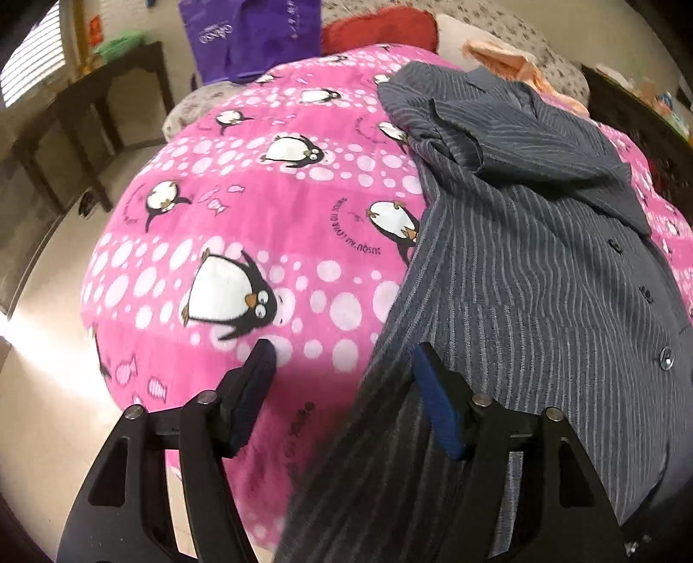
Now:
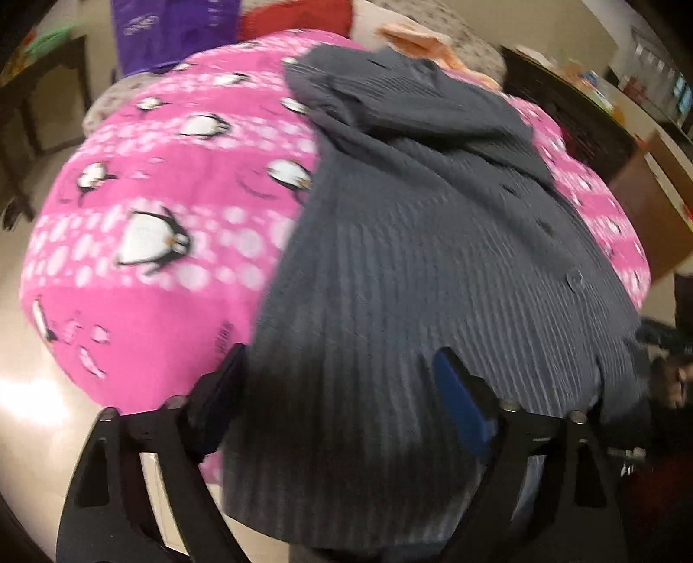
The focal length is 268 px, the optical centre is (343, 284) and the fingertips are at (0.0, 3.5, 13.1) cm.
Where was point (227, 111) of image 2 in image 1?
[318, 134]
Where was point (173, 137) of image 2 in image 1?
[255, 161]
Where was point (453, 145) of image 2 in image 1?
[563, 192]
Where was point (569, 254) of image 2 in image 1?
[663, 324]
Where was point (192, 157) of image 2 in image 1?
[279, 189]
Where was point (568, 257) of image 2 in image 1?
[662, 329]
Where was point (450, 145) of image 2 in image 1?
[560, 192]
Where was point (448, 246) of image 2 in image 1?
[560, 327]
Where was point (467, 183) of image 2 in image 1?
[579, 243]
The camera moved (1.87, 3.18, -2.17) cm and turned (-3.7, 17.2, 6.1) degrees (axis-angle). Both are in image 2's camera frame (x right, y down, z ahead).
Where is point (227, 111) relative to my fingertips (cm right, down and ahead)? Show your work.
In image 1: (318, 134)
Lens distortion: too large to triangulate
Depth ≈ 21.9 cm
Right of the camera ≈ -12.2 cm
Down from the camera ≈ -18.1 cm
Offset = (right, down, depth) - fingertips = (-12.2, -18.1, 21.9) - (0.0, 3.5, 13.1) = (-12.2, -21.6, 8.8) cm
Between the fingers? no
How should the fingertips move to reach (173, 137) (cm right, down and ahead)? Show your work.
In image 1: (255, 161)
Lens distortion: too large to triangulate
Depth ≈ 18.1 cm
Right of the camera ≈ -15.6 cm
Down from the camera ≈ -13.4 cm
Offset = (right, down, depth) - fingertips = (-15.6, -13.4, 18.1) - (0.0, 3.5, 13.1) = (-15.6, -16.9, 5.0) cm
Between the fingers? no
